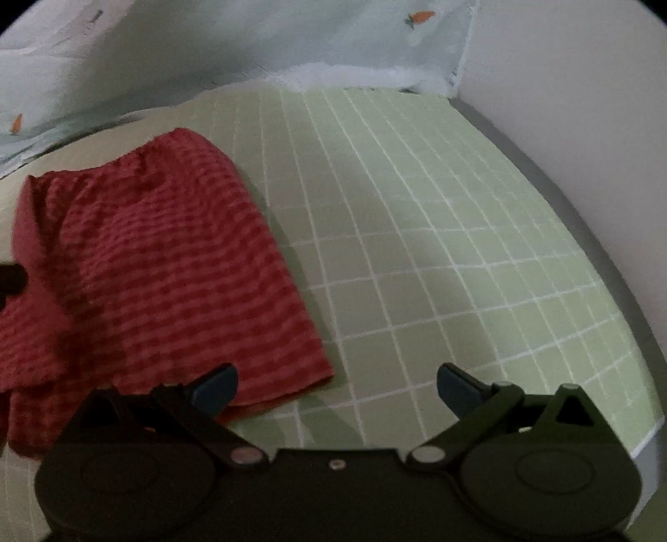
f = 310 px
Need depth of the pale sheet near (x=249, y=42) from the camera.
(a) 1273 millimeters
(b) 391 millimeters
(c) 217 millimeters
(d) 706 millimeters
b

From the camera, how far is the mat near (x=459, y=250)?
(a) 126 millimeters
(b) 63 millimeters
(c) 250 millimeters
c

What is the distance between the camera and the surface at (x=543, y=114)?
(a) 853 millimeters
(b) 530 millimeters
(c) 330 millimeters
c

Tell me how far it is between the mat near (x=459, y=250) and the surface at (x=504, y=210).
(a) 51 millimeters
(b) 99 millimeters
b

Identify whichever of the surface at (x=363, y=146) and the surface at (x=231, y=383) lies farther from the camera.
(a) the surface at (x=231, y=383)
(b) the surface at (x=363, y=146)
b

